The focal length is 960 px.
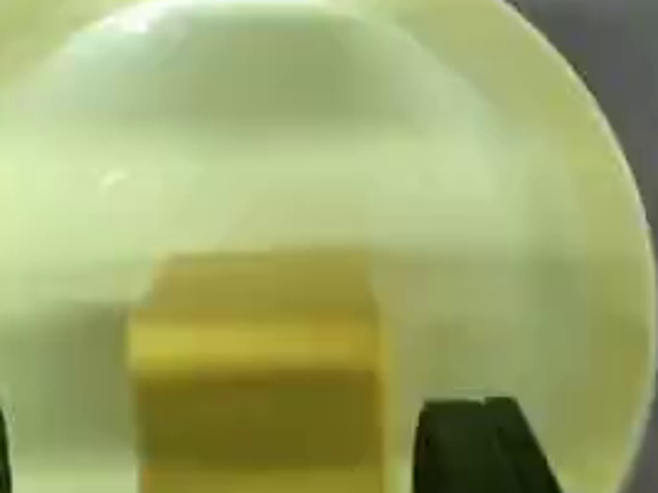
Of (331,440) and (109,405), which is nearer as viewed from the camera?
(331,440)

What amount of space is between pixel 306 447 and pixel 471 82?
0.294 ft

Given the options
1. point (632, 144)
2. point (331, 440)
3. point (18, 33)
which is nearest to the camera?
point (331, 440)

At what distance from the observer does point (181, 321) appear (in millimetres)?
183

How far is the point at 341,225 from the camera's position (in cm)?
22.5

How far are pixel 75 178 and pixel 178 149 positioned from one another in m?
0.025

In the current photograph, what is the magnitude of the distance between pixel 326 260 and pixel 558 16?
7.8 cm

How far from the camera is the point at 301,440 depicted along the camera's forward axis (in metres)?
0.180

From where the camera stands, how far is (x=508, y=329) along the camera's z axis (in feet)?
0.754

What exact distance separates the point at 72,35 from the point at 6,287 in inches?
2.41

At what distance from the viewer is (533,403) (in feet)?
0.768

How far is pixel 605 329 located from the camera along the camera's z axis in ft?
0.740

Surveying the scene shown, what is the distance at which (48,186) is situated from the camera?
0.720 ft

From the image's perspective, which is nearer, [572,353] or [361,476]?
[361,476]

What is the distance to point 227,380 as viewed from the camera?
178 mm

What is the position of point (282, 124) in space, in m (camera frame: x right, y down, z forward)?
(-0.011, -0.028, 0.219)

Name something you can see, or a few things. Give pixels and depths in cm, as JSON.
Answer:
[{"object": "yellow cube", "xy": [255, 403], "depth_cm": 17.9}]

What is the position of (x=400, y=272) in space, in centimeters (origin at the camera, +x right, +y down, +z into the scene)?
(1.6, 0.5, 22.7)
